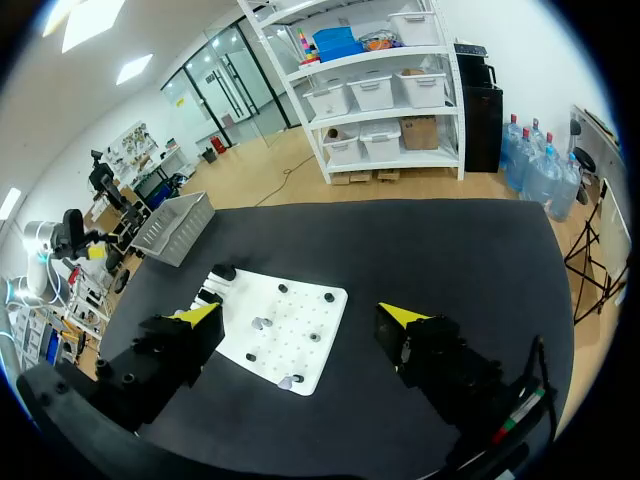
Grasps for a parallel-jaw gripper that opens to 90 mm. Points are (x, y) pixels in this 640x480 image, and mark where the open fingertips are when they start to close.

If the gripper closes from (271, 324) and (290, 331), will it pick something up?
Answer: No

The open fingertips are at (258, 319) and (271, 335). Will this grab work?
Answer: Yes

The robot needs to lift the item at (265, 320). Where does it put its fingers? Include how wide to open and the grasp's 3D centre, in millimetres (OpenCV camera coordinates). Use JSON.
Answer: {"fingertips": [[260, 315], [269, 338]], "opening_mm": 43, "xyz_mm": [-62, 137, 285]}

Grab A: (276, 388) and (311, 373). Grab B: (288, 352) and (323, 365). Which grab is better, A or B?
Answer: A

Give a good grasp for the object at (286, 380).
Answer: [[281, 375], [307, 387]]

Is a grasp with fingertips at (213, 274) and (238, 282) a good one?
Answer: Yes

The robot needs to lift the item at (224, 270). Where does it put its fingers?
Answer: [[219, 290], [233, 260]]

